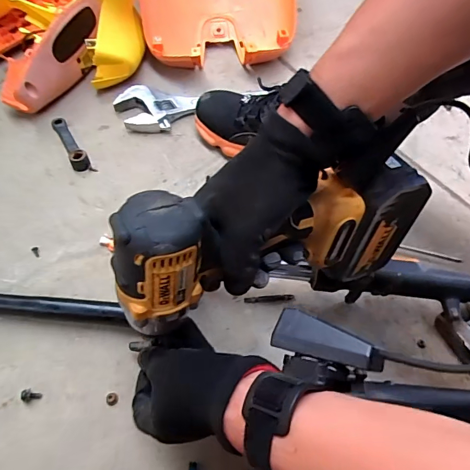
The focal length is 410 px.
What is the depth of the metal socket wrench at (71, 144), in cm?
66.1
